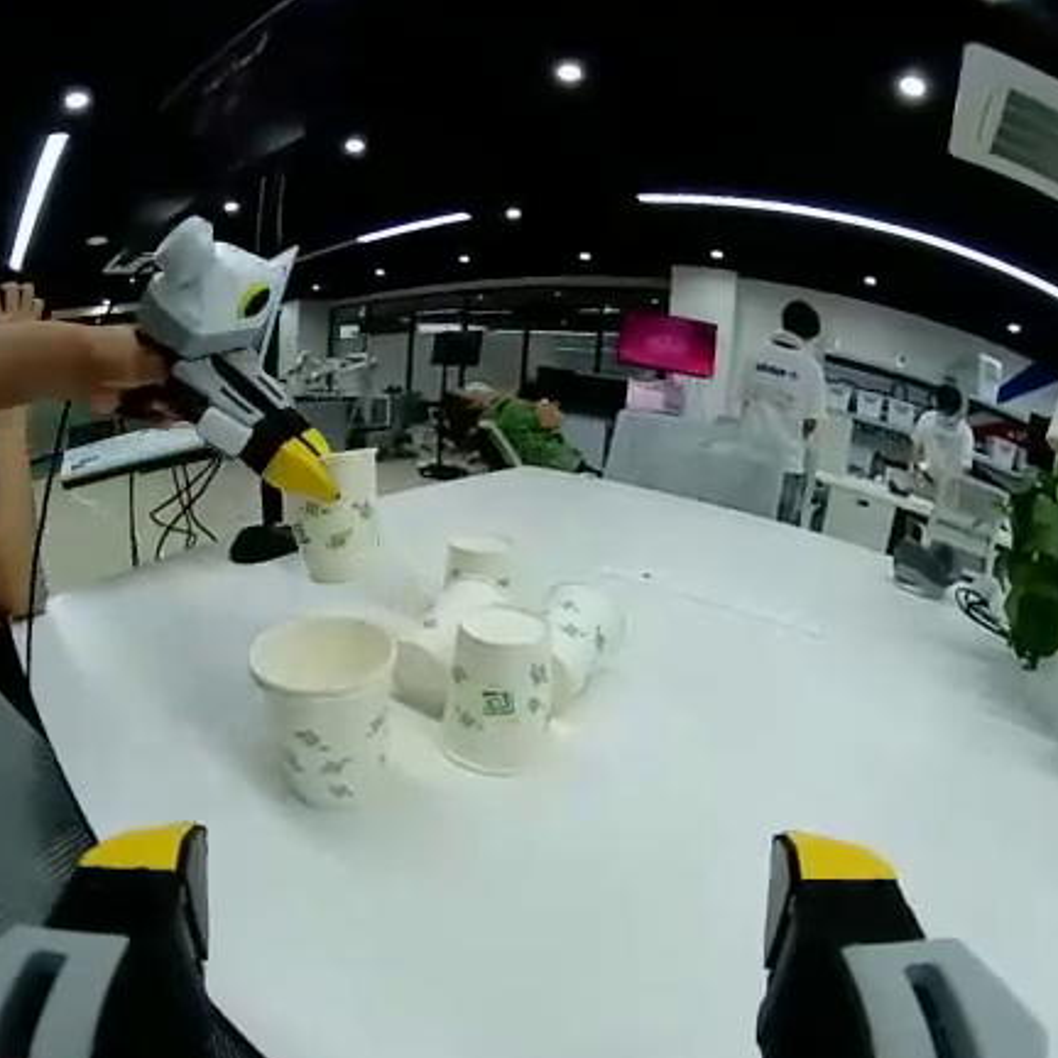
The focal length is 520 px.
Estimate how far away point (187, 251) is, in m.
0.211
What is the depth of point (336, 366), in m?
4.787
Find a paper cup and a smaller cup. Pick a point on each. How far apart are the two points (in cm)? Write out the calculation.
Paper cup: at (424, 655), depth ≈ 33.2 cm
Smaller cup: at (473, 557), depth ≈ 41.0 cm
Offset in the image plane ≈ 7.4 cm
Depth offset = 41.0 - 33.2 = 7.8 cm
Total distance = √(offset in the image plane² + depth offset²) = √(7.4² + 7.8²) = 10.8 cm
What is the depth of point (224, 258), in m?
0.229
